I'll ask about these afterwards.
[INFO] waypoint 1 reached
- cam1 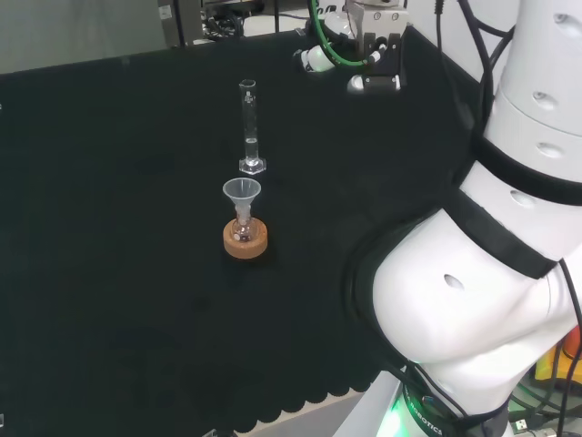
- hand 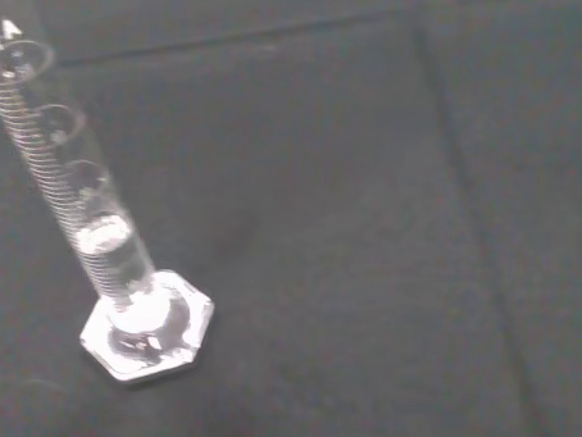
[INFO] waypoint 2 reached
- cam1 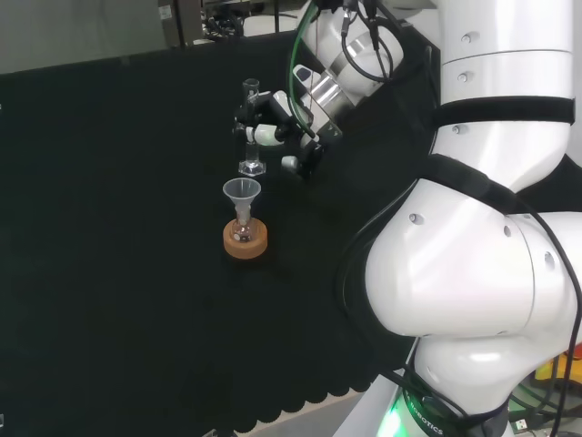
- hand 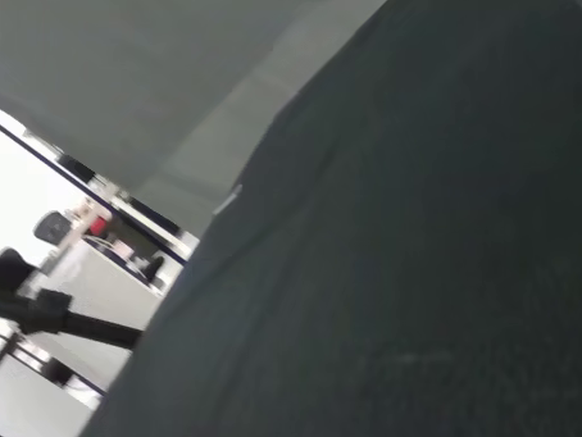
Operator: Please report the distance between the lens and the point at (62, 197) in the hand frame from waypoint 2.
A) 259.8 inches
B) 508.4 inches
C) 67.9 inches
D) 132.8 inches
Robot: A) 259.8 inches
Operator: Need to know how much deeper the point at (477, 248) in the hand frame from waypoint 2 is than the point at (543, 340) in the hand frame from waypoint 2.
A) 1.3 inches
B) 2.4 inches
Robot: B) 2.4 inches
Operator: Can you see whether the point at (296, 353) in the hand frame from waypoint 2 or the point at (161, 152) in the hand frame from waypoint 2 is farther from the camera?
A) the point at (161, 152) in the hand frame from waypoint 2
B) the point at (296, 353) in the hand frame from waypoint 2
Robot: A) the point at (161, 152) in the hand frame from waypoint 2
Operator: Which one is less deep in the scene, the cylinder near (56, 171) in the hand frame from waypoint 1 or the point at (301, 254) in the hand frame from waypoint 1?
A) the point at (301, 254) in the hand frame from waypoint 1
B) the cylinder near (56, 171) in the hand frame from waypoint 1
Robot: B) the cylinder near (56, 171) in the hand frame from waypoint 1
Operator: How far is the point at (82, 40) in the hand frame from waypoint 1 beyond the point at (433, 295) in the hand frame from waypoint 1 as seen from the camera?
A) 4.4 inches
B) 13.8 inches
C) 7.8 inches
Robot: C) 7.8 inches
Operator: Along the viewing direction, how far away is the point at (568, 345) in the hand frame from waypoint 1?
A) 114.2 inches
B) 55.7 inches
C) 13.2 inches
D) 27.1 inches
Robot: C) 13.2 inches
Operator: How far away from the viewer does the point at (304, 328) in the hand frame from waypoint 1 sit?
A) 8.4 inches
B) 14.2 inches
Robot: B) 14.2 inches
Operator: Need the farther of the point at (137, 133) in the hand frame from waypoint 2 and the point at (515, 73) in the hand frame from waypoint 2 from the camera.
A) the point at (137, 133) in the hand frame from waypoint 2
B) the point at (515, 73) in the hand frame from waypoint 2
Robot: A) the point at (137, 133) in the hand frame from waypoint 2
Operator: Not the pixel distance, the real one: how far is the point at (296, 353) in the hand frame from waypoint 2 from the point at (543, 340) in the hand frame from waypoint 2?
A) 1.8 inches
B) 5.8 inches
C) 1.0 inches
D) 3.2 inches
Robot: B) 5.8 inches
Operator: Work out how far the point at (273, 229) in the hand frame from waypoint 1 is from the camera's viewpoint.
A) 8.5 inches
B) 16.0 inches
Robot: B) 16.0 inches
